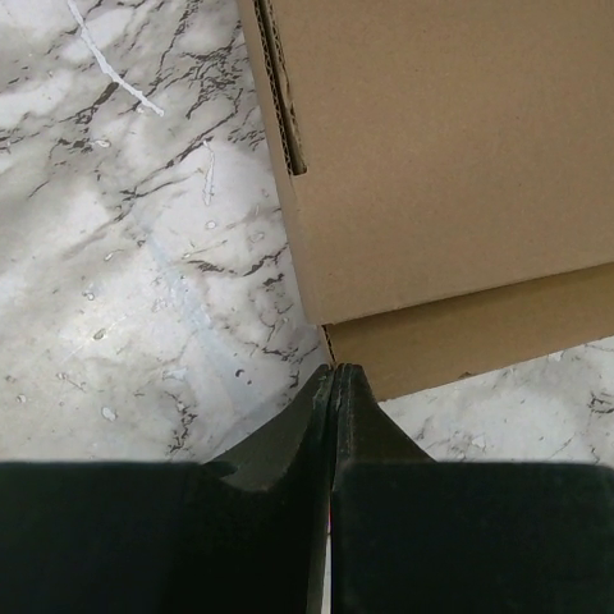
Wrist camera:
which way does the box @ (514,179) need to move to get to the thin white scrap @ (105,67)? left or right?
left
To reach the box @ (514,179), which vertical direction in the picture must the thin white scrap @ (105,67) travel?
down
